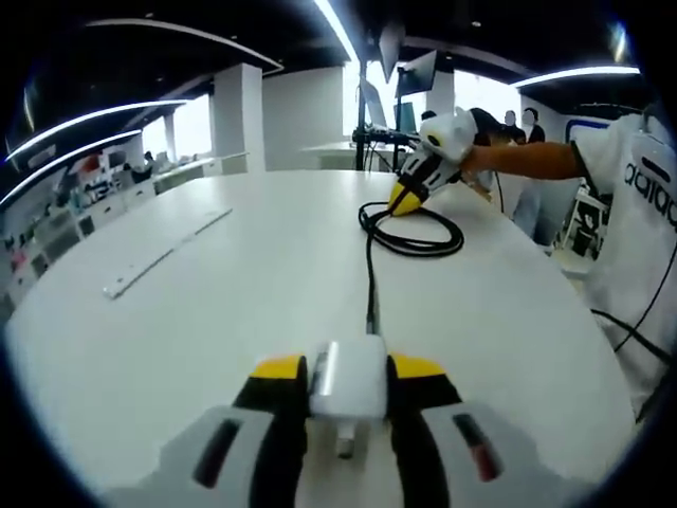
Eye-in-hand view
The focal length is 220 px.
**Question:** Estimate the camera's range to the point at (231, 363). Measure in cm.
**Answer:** ~12.8 centimeters

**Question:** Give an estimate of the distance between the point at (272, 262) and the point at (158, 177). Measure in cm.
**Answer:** ~303.9 centimeters

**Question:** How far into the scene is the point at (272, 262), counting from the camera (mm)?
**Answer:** ~242 millimeters

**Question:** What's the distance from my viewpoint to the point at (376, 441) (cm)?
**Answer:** ~8.3 centimeters

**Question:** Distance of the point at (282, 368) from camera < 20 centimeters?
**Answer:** yes

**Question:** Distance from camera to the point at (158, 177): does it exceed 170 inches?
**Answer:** no

